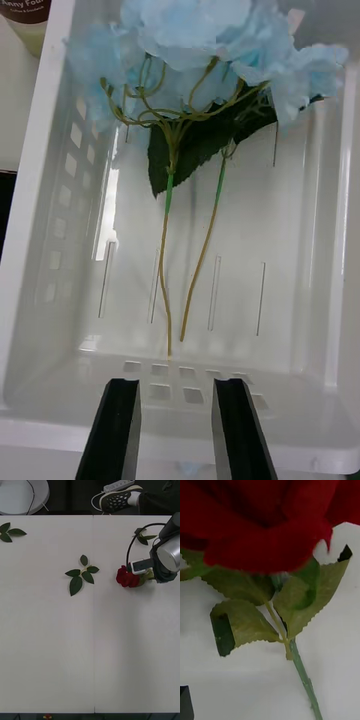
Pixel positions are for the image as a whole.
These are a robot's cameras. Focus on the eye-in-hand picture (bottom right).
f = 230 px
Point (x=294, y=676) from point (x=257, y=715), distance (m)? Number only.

0.04

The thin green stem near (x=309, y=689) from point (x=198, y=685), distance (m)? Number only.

0.08

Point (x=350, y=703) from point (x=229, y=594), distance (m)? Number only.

0.16

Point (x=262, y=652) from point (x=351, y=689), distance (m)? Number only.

0.09

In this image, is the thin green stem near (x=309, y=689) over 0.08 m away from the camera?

yes

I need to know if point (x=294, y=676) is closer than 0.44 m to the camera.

yes

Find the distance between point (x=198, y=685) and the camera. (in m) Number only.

0.16

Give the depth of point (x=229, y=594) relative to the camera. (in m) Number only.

0.12

